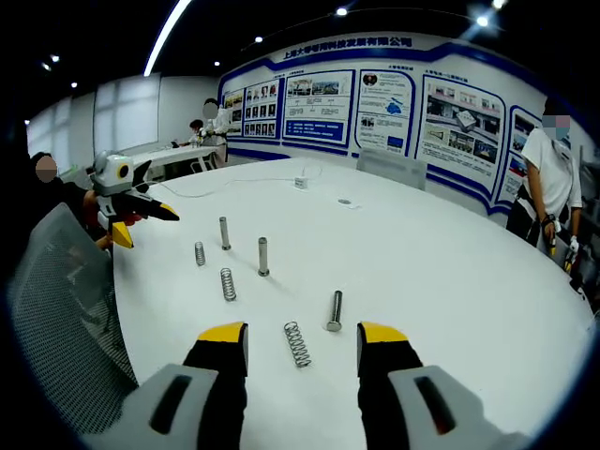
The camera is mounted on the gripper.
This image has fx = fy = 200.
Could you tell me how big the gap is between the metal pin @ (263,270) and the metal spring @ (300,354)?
0.088 m
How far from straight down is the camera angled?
63 degrees
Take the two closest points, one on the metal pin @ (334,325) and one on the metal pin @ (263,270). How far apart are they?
0.100 m
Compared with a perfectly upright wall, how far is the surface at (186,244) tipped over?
90 degrees
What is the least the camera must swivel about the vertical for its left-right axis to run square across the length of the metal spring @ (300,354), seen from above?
20 degrees
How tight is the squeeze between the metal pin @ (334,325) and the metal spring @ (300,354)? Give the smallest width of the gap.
0.030 m
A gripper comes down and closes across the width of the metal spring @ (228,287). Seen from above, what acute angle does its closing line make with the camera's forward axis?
66 degrees
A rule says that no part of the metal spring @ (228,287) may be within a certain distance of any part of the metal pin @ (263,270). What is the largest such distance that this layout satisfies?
0.040 m
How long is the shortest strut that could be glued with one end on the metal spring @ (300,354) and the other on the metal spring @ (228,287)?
0.074 m
